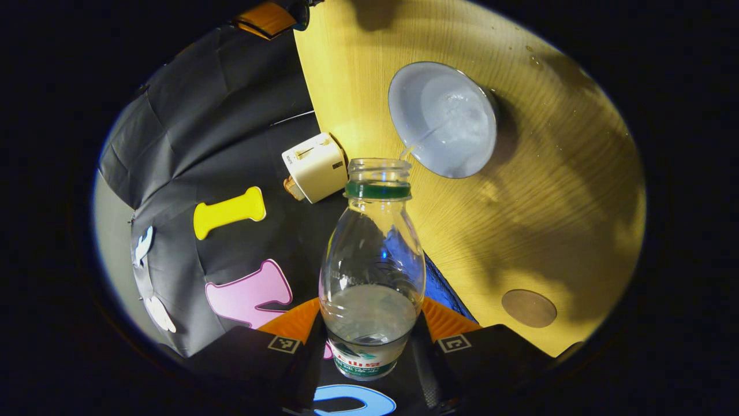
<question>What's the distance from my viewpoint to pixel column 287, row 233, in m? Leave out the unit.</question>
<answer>0.522</answer>
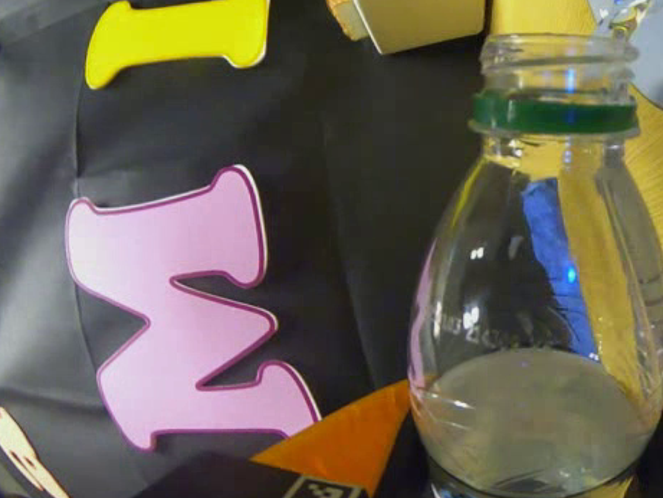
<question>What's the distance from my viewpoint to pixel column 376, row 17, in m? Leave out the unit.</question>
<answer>0.478</answer>
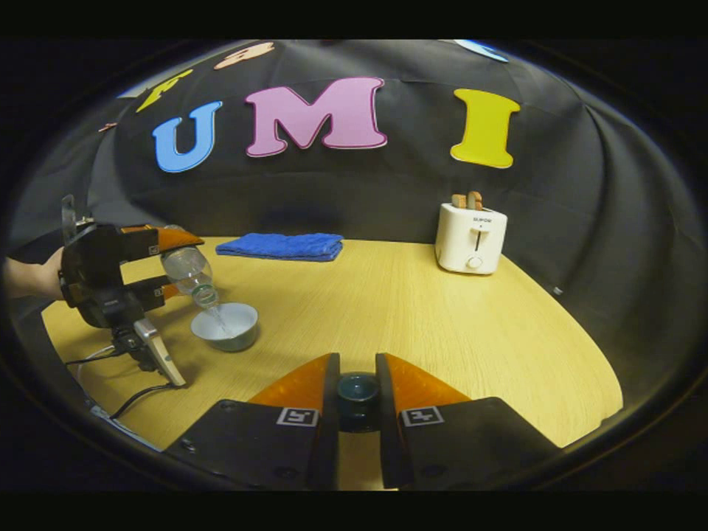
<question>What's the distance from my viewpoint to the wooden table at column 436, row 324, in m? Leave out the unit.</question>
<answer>0.274</answer>
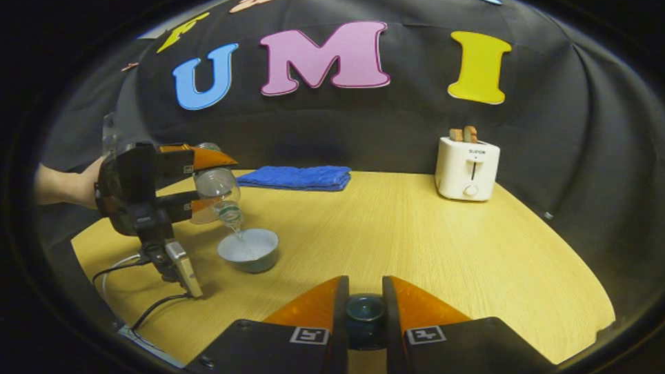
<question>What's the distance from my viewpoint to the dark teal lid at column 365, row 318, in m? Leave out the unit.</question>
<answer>0.088</answer>
